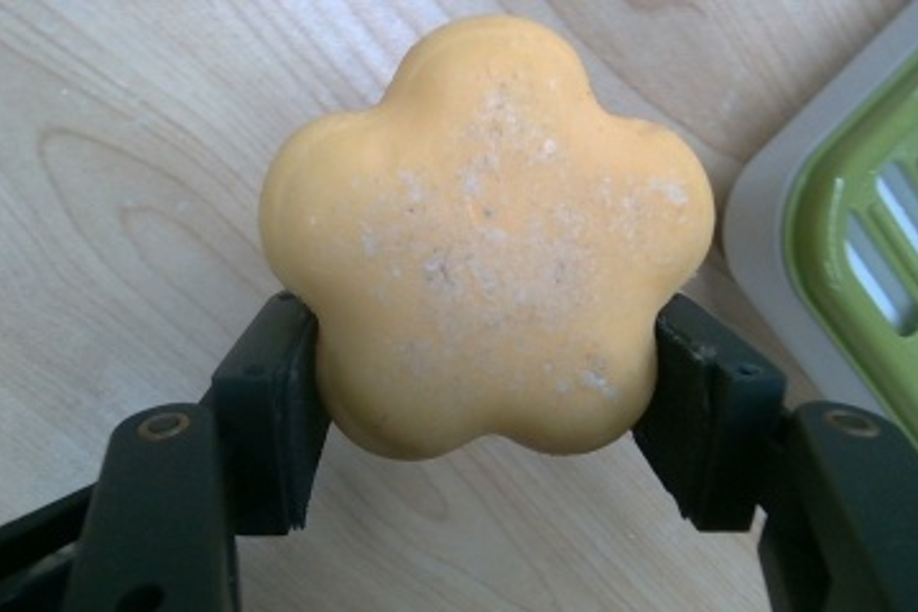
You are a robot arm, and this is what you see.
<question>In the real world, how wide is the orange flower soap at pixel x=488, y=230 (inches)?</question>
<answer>around 2.3 inches</answer>
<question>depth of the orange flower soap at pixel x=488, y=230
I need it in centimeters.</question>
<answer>around 7.0 centimeters</answer>
